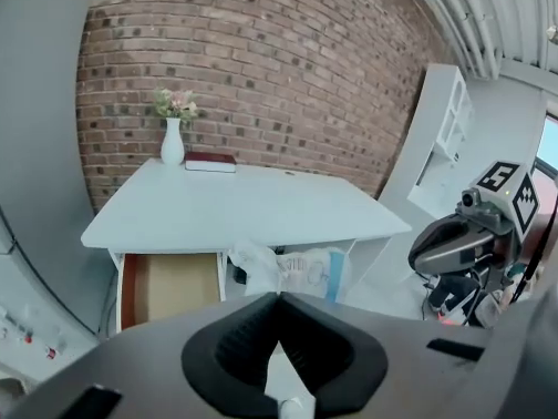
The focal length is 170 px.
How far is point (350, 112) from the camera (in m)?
0.99
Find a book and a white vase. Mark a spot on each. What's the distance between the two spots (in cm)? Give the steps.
Book: at (195, 161), depth ≈ 68.9 cm
White vase: at (173, 147), depth ≈ 66.3 cm
Difference in the image plane ≈ 12.4 cm
Depth difference = 68.9 − 66.3 = 2.6 cm
Distance = √(difference in the image plane² + depth difference²) = √(12.4² + 2.6²) = 12.7 cm
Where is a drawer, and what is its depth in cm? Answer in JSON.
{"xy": [158, 287], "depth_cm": 47.2}
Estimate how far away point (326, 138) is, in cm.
104.1
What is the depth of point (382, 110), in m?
1.06
